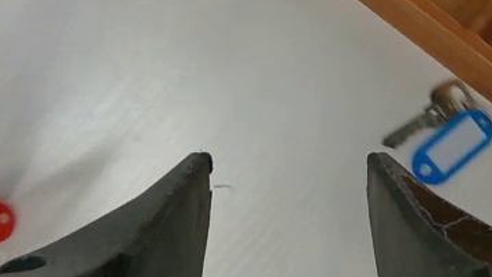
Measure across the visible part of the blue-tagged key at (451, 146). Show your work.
Real span: about 2.3 cm
Edges: (438, 130), (467, 164)
Span in pixels = sqrt((467 - 438)^2 + (164 - 130)^2) = 45 px
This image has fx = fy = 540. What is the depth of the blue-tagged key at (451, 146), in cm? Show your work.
Distance = focal length * real span / span in pixels = 540 * 2.3 / 45 = 27.6 cm
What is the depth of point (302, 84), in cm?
28.2
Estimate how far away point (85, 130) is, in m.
0.281
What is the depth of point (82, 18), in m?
0.286
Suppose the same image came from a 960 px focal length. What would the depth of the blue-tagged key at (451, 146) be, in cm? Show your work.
Distance = focal length * real span / span in pixels = 960 * 2.3 / 45 = 49.1 cm
